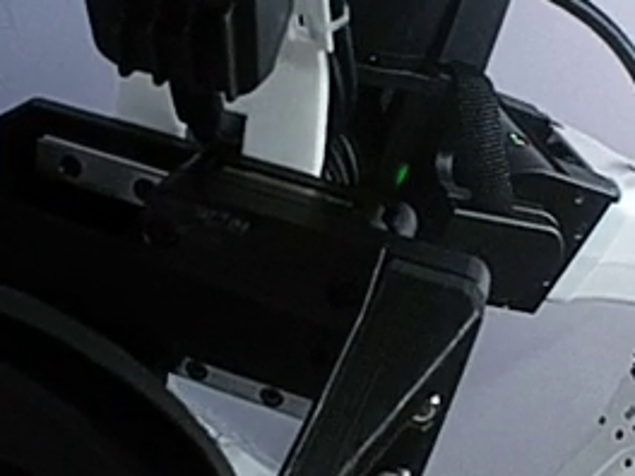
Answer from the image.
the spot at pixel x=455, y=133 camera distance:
9 inches
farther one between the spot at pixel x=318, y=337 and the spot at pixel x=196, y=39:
the spot at pixel x=318, y=337
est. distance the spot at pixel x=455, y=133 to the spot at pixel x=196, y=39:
5 inches
